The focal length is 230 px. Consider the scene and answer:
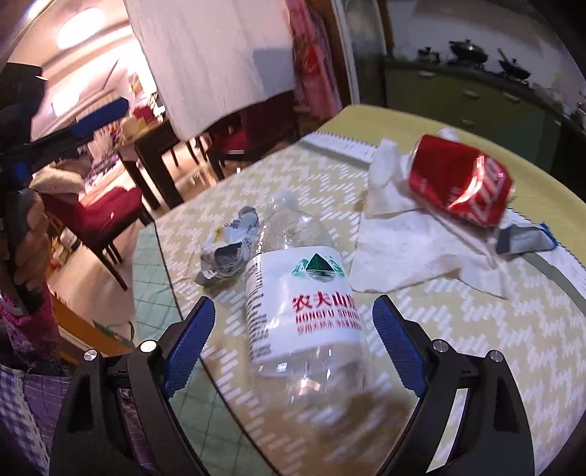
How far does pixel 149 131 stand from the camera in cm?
110.5

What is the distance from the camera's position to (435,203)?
0.608ft

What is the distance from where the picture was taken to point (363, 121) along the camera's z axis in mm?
375

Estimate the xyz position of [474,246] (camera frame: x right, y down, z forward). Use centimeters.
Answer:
(16.6, 0.5, 15.3)

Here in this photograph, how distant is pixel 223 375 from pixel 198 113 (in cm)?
90.8

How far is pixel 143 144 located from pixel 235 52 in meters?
0.83

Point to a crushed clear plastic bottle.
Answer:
[304, 304]

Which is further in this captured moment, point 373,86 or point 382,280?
point 373,86

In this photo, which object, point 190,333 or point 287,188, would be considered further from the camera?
point 287,188

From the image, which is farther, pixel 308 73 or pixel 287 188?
pixel 308 73

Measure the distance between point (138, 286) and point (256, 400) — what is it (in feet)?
0.68

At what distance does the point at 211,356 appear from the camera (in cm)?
14.8

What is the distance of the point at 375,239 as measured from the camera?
189 millimetres

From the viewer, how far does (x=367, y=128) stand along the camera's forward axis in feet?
1.16

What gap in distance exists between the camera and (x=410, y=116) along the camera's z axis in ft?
1.10

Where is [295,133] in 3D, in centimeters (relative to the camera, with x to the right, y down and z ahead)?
(3.1, -74.0, 143.6)

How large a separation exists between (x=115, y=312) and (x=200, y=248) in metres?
1.51

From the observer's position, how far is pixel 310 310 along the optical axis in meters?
0.11
